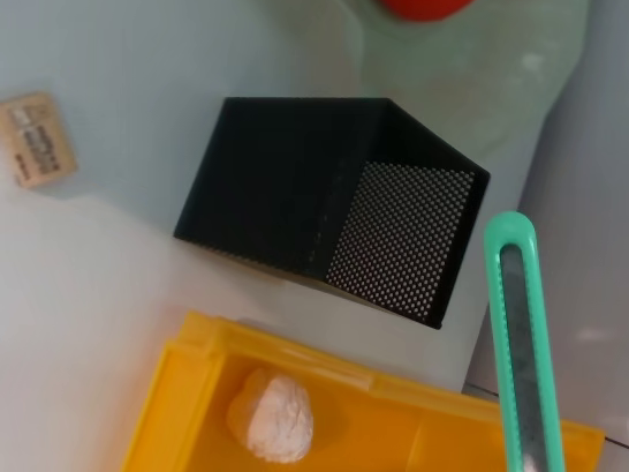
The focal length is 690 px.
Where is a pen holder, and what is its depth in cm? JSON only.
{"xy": [334, 226], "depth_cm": 24.9}
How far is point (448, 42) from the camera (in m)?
0.41
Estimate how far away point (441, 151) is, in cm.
28.6
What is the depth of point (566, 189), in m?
0.49
